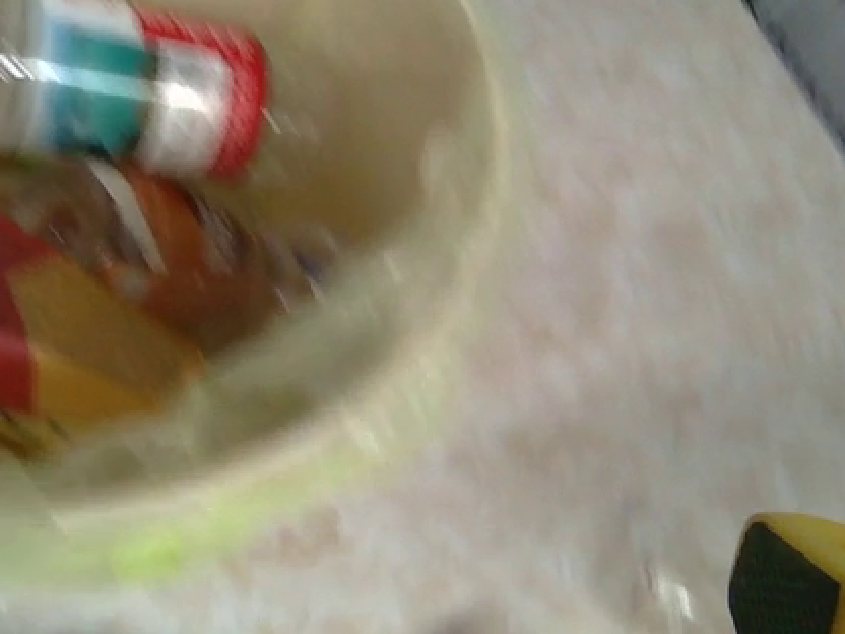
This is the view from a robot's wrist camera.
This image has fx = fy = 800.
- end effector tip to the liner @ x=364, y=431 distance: 0.095m
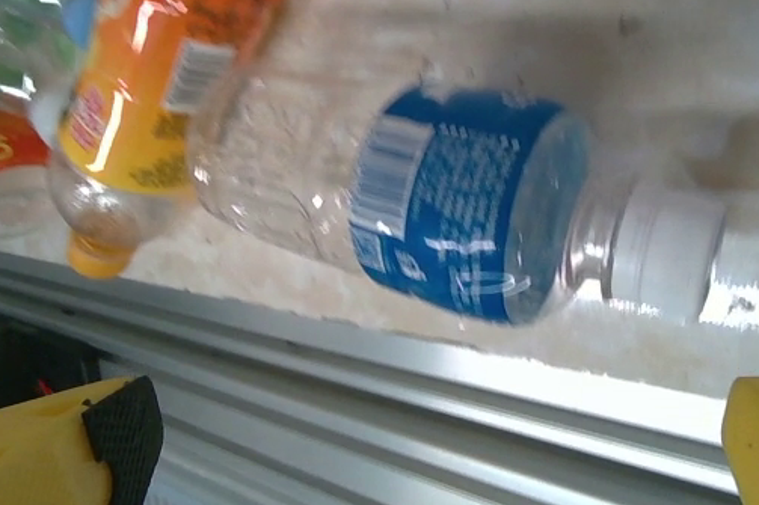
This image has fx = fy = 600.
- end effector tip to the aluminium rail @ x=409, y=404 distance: 0.166m
